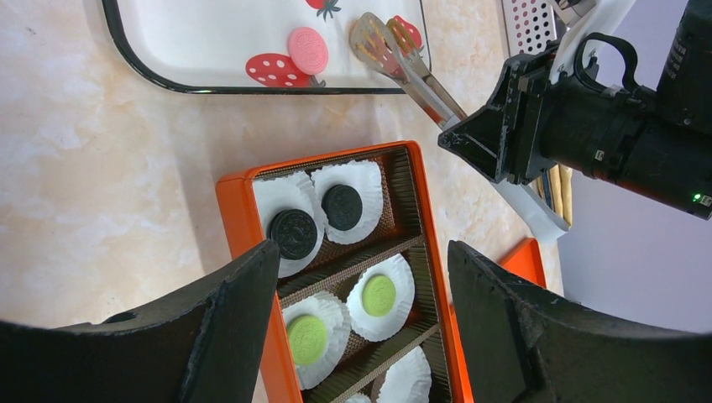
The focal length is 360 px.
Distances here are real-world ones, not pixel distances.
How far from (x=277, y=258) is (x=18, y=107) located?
20.4 cm

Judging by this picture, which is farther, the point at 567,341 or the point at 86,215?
the point at 86,215

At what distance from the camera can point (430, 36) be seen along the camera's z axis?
50.3 centimetres

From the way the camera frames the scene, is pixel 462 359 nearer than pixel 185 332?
No

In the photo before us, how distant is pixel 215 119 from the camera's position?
30.0 centimetres

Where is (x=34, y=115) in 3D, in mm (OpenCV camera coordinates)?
(-205, -54, 224)

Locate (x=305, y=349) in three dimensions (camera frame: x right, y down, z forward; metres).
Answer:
(-0.052, 0.136, 0.332)

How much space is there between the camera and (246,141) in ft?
1.041

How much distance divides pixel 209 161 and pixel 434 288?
0.269m

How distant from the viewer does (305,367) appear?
13.05 inches

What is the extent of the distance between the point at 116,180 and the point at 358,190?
21.6 centimetres

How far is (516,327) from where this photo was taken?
0.273ft

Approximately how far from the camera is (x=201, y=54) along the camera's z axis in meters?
0.291

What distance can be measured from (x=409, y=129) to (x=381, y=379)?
0.964 feet

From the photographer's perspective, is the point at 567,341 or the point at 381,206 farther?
the point at 381,206

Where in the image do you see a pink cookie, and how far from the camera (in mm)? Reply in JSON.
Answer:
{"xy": [308, 49], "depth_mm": 356}

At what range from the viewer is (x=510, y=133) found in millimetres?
269

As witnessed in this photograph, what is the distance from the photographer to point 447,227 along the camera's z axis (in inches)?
20.08
